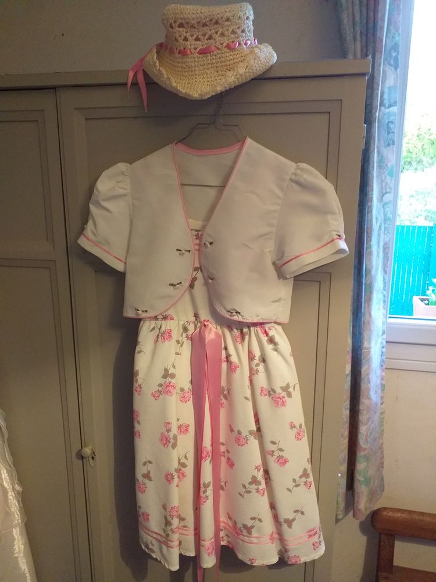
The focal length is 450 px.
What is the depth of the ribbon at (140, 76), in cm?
94.0
